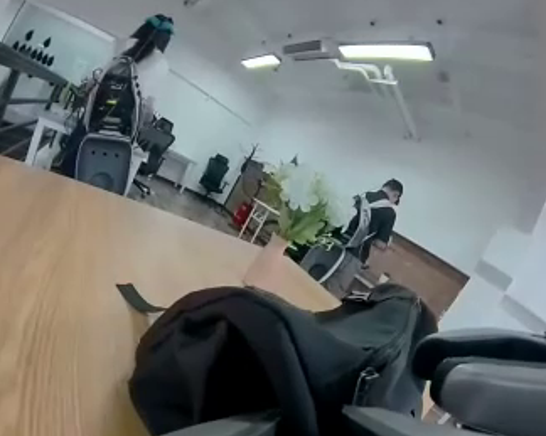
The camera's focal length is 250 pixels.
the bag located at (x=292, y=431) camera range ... 7.7cm
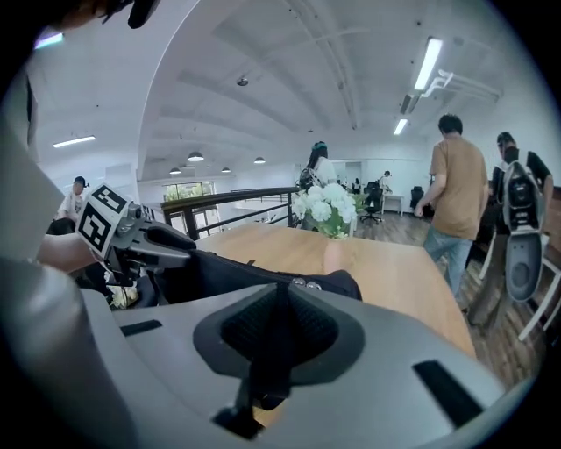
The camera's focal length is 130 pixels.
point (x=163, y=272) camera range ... 17.8cm
